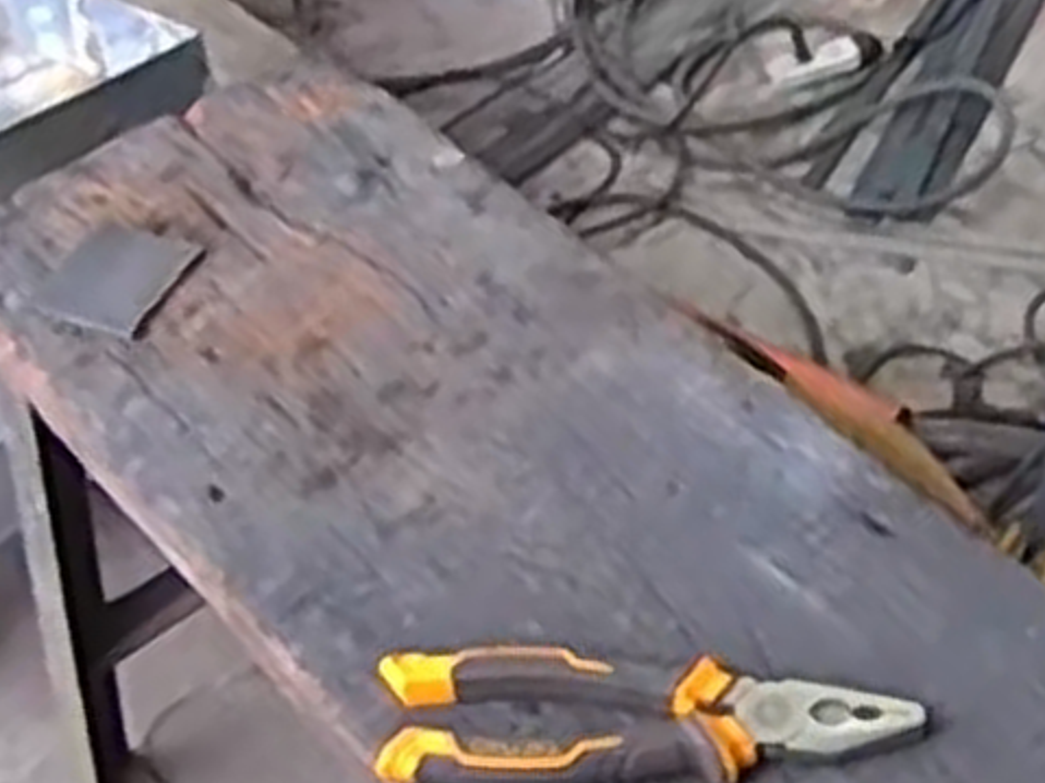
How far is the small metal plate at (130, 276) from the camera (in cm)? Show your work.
Edges: (34, 301), (204, 249)
True size ≈ 8.5 cm
Apparent size = sqrt((204 - 34)^2 + (301 - 249)^2) = 178 px
Focal length ≈ 1700 px
Depth = focal length * true size / apparent size = 1700 * 8.5 / 178 = 81.2 cm
